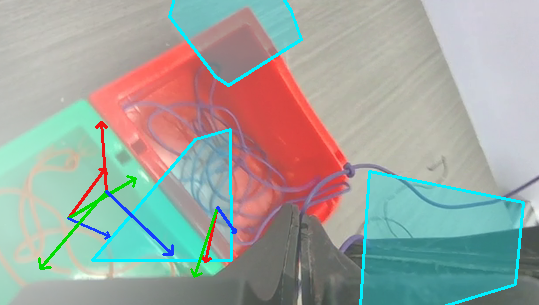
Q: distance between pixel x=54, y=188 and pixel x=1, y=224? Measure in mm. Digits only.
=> 34
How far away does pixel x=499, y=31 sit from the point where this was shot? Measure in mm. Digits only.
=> 472
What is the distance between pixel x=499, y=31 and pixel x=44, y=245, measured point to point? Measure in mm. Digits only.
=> 539
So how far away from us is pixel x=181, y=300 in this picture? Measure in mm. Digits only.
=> 33
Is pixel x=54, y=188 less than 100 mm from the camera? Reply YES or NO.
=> NO.
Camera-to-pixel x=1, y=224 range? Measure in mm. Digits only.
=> 241
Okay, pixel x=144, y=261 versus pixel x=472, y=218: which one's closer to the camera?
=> pixel x=144, y=261
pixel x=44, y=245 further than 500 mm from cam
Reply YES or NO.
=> NO.
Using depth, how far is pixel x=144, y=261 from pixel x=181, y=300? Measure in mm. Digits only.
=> 267
